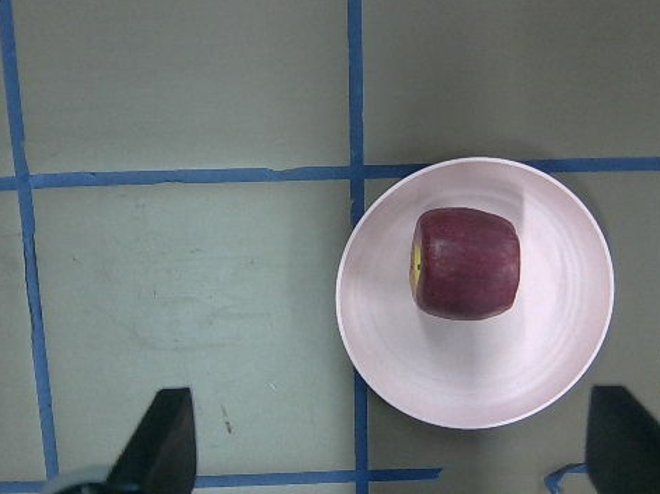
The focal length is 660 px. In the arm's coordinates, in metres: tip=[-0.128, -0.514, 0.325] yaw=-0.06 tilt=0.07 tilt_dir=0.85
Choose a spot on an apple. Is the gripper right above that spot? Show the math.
Apple: pixel (465, 265)
Where the gripper would land: (349, 238)
Error right in the image ≈ 0.070 m
Error up in the image ≈ -0.012 m
Image right, in the arm's axes = (cos(yaw), sin(yaw)) = (cos(-0.06), sin(-0.06)) = (0.998, -0.060)
Image up, in the arm's axes = (-sin(yaw), cos(yaw)) = (0.060, 0.998)
Move = error right · image right + error up · image up = 0.070 · (0.998, -0.060) + (-0.012) · (0.060, 0.998) = (0.069, -0.016) m
New position = tip + move = (-0.128, -0.514) + (0.069, -0.016) = (-0.059, -0.530) m
Length of the move = √(0.069² + (-0.016)²) = 0.071 m
Lined up (within 0.02 m)? 0.071 ≥ 0.02, so no
